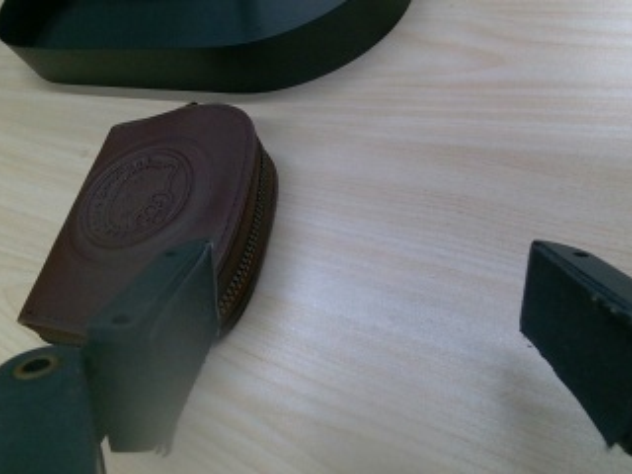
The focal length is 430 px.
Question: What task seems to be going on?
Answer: The gripper may be about to pick up the small brown item, perhaps to put it in the dark tray.

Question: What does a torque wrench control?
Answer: How tightly a fastener is turned

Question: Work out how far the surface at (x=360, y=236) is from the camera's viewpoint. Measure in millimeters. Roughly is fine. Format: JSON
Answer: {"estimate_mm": 164}

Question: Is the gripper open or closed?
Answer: The gripper is open, with its jaws set wide apart.

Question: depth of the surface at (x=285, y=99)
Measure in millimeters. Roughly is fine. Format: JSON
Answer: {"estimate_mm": 216}

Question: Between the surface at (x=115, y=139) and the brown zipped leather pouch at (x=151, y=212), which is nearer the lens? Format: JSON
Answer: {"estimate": "brown zipped leather pouch at (x=151, y=212)"}

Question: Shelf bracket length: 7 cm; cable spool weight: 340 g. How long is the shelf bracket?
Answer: 7 cm

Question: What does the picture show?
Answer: A brown zipped leather pouch with an embossed round design lies on a pale wood-grain surface between a dark tray-like object and the jaws of a gripper.

